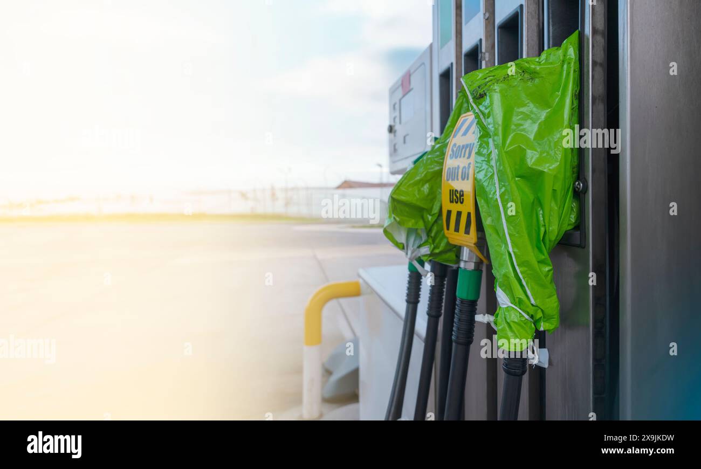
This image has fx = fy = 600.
the yellow sign real-world length (cm):
20.1
farther from lens, the yellow bollard or the yellow sign:
yellow bollard
more distant: the green plastic bag covering nozzle seen at x=527, y=180 or the fuel hose seen at x=404, y=345:
fuel hose
